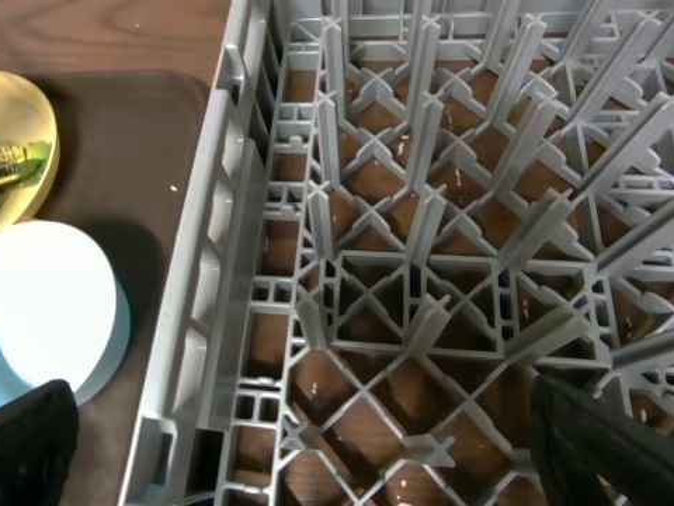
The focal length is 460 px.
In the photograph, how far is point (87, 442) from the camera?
0.254 meters

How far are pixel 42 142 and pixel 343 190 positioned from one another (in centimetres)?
23.0

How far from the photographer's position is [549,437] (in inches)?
3.24

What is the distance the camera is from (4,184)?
0.305 meters

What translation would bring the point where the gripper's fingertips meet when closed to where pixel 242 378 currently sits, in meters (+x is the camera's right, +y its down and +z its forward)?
(-0.044, 0.036, 0.159)

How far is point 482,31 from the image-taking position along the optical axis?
1.169 ft

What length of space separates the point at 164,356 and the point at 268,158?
0.170m

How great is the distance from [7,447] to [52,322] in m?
0.247

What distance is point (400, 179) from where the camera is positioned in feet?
1.024

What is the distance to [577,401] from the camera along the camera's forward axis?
0.266 feet

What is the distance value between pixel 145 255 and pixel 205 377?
0.410 feet

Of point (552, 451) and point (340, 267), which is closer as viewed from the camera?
point (552, 451)

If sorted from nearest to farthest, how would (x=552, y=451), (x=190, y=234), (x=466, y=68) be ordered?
(x=552, y=451)
(x=190, y=234)
(x=466, y=68)

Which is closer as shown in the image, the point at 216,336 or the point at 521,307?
the point at 216,336

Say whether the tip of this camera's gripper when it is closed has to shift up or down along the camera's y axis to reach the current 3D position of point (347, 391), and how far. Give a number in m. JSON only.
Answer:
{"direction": "down", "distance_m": 0.045}

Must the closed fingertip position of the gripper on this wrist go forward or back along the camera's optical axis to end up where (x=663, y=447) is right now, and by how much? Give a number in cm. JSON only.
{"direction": "back", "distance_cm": 2.5}

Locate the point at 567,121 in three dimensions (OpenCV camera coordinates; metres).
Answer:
(0.152, -0.087, 0.317)

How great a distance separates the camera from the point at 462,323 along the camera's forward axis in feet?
0.882

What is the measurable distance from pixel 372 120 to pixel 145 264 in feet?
0.623

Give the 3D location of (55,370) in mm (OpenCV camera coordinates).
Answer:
(-175, 73, 267)

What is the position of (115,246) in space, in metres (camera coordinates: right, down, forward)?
(-0.154, -0.004, 0.303)

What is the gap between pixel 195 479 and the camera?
0.212 metres

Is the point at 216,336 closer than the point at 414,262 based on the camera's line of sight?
Yes

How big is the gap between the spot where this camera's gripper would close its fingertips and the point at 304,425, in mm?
161

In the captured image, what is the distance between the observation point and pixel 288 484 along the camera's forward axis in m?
0.244

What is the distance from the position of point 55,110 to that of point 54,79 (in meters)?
0.035

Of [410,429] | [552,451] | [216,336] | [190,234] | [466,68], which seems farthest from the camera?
[466,68]
